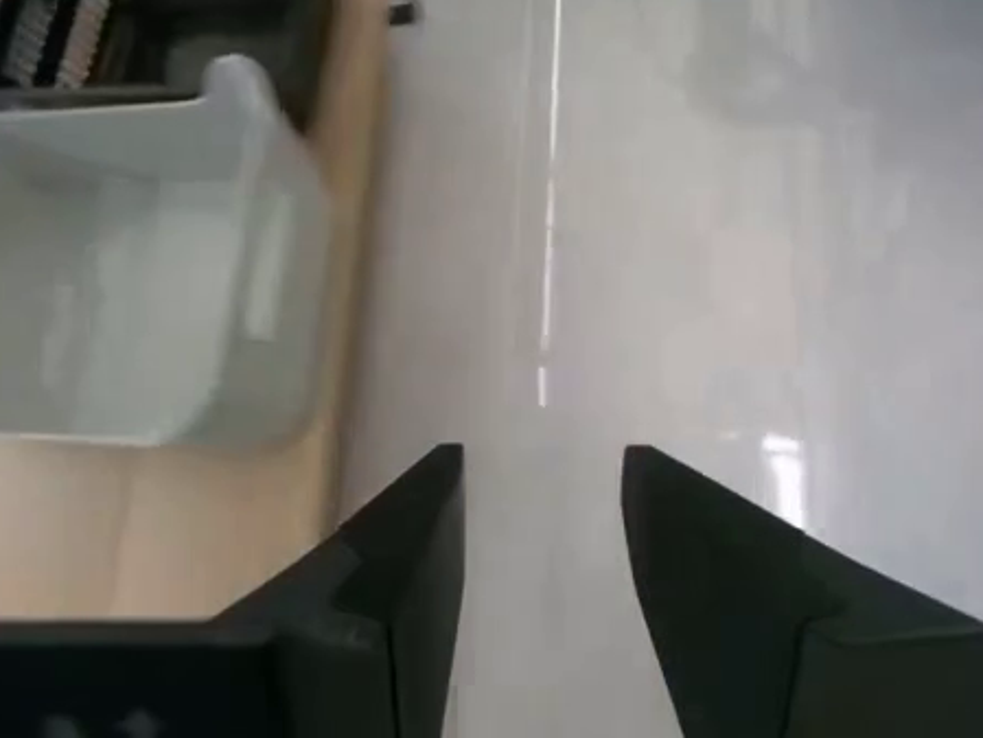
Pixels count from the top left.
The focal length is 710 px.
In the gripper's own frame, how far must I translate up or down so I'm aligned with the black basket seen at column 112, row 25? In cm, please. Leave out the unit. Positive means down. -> -9.2
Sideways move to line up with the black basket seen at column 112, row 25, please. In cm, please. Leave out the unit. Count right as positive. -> -21.4
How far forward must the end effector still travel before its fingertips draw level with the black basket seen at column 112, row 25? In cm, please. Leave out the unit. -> 32.7
